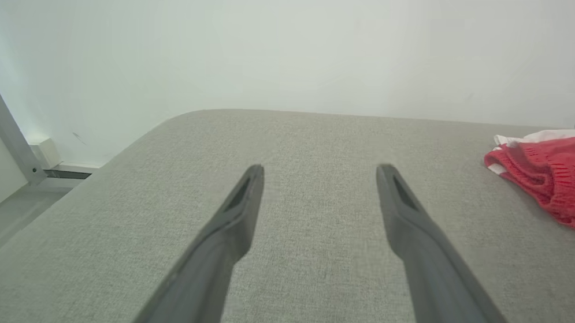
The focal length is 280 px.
Would you say the spot at pixel (370, 83) or the spot at pixel (479, 174) is farther from the camera? Format: JSON -> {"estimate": "spot at pixel (370, 83)"}
camera to the spot at pixel (554, 183) longer than camera to the spot at pixel (167, 41)? Format: JSON -> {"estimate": false}
Which one is closer to the lens, the spot at pixel (300, 289) or the spot at pixel (345, 3), in this image? Format: JSON -> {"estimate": "spot at pixel (300, 289)"}
what is distance of the spot at pixel (513, 312) to the camera
I need it in millimetres. Format: JSON -> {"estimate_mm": 185}
The spot at pixel (300, 289) is how far from the spot at pixel (554, 183) (millimetres)? Format: JSON -> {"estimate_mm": 252}
